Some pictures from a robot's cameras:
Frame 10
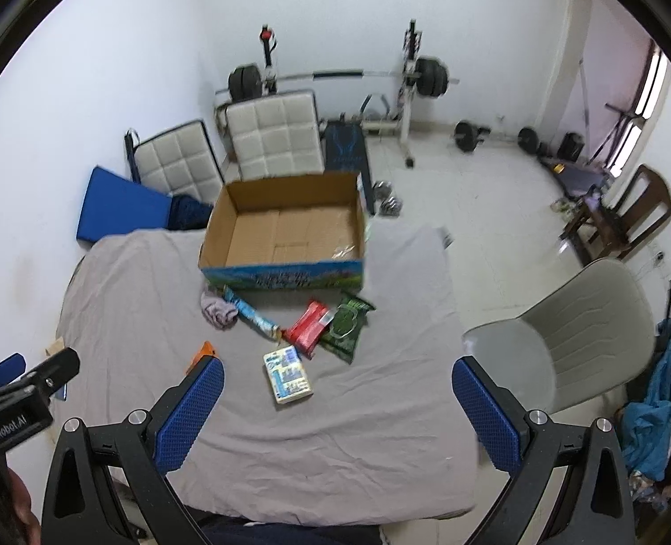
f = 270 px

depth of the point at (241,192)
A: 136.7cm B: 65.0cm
B
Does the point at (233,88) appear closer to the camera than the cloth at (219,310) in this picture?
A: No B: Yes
A
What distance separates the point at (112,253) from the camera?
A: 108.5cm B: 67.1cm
B
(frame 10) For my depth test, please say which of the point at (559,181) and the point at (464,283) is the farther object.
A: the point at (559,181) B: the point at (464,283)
A
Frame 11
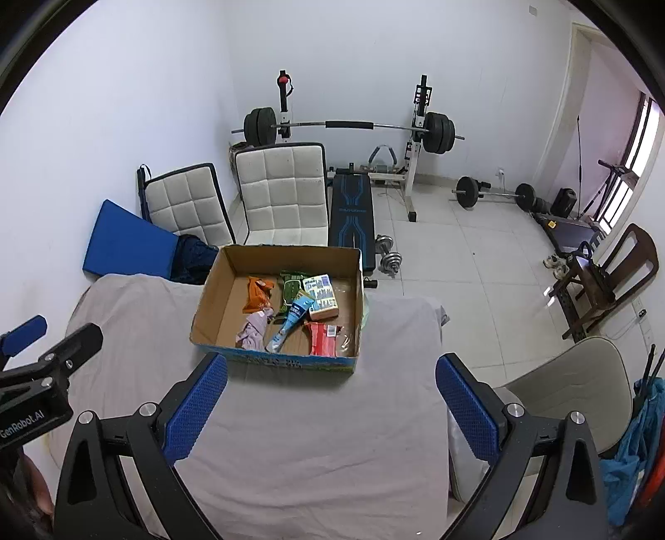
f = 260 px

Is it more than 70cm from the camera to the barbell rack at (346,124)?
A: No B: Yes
B
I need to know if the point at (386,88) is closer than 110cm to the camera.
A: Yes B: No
B
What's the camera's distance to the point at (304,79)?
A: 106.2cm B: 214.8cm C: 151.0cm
C
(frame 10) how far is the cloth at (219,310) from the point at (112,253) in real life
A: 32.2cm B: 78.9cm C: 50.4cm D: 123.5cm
C
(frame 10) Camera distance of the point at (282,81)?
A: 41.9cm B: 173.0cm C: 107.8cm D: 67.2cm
B
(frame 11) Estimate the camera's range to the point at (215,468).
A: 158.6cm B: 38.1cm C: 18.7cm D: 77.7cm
B
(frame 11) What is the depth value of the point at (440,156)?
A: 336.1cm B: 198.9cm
B
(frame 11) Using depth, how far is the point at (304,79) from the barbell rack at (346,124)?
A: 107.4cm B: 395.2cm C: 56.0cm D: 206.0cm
C
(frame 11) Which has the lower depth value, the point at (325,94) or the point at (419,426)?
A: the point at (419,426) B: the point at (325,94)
A
